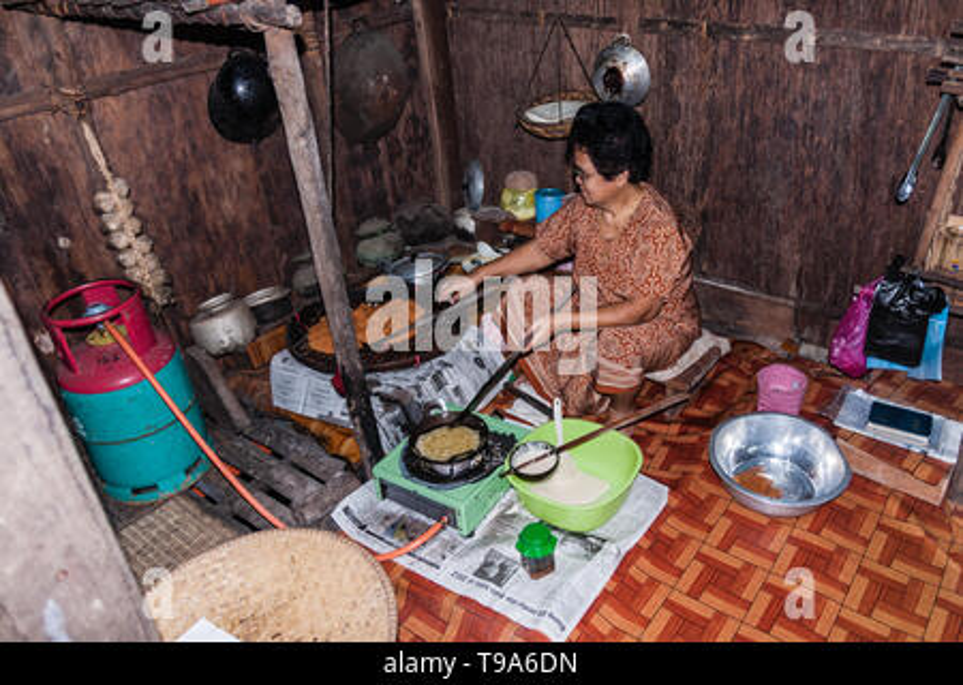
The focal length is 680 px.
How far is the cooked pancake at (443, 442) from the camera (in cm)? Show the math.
Endpoints: (415, 452), (480, 434)
Actual span ≈ 36.9 cm
Span in pixels = √((480 - 415)² + (452 - 434)²) = 67 px
Depth = focal length × actual span / span in pixels = 680 × 36.9 / 67 = 374.5 cm
